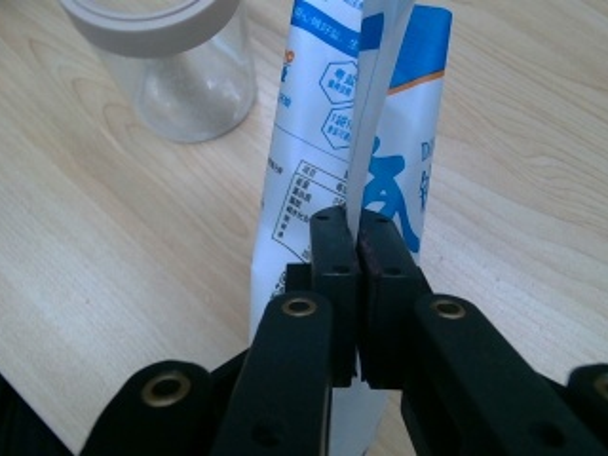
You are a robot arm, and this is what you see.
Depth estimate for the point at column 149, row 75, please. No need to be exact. About 189 millimeters
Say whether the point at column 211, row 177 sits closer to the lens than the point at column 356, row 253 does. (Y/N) N
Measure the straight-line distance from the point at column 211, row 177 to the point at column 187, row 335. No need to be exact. About 90 millimeters
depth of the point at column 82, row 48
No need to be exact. About 273 millimeters
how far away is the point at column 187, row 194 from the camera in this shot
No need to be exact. About 240 millimeters
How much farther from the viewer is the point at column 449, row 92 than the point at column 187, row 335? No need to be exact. About 47 millimeters
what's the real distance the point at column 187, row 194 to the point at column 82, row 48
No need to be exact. About 130 millimeters
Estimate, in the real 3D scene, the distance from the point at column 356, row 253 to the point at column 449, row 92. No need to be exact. About 214 millimeters
